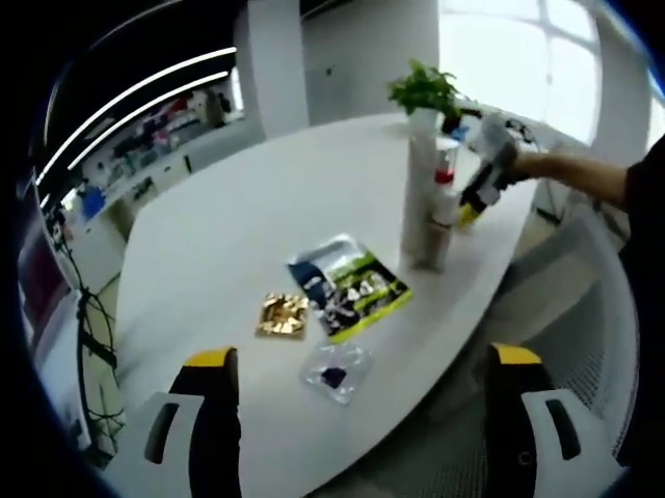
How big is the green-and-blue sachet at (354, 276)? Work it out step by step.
Actual size: about 11.1 cm
Edges: (312, 303), (380, 261)
Size in pixels = sqrt((380 - 312)^2 + (303 - 261)^2) = 80 px
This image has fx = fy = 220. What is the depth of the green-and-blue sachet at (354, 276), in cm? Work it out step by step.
Distance = focal length * actual size / size in pixels = 220 * 11.1 / 80 = 30.5 cm
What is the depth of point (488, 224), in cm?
37.0
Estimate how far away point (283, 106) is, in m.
2.152
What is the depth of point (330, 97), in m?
2.508
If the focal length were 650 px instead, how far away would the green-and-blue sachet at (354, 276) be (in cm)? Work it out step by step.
Distance = focal length * actual size / size in pixels = 650 * 11.1 / 80 = 90.2 cm
